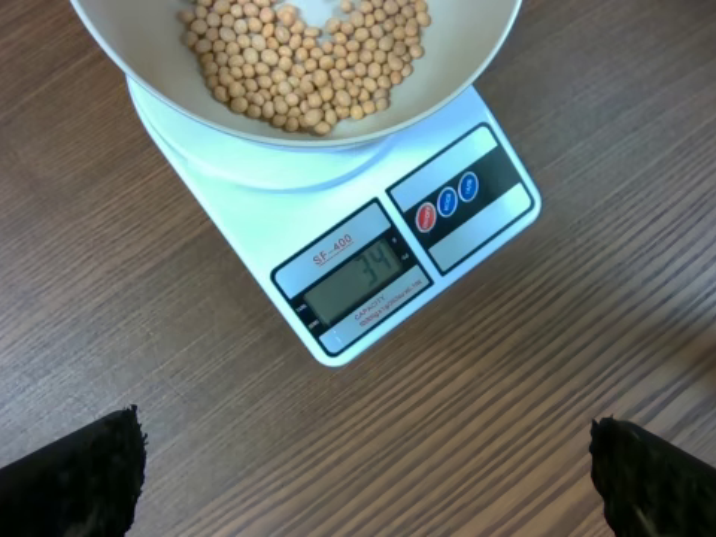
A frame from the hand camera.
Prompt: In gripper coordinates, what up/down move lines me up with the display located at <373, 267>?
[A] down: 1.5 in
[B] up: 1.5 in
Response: [A]

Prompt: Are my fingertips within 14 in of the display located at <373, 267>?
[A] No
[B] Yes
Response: [B]

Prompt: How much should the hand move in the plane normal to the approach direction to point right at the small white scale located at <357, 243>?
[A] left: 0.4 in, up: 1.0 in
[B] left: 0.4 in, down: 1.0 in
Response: [B]

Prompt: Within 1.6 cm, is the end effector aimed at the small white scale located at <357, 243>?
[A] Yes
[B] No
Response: [B]

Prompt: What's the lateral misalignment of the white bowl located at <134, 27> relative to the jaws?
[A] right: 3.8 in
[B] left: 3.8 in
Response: [B]

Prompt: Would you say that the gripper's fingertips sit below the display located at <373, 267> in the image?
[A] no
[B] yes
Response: [B]

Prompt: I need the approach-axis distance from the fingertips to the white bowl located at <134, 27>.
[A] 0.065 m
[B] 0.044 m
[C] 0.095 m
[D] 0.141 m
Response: [D]

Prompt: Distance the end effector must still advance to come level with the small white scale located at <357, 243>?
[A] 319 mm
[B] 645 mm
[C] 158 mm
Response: [C]

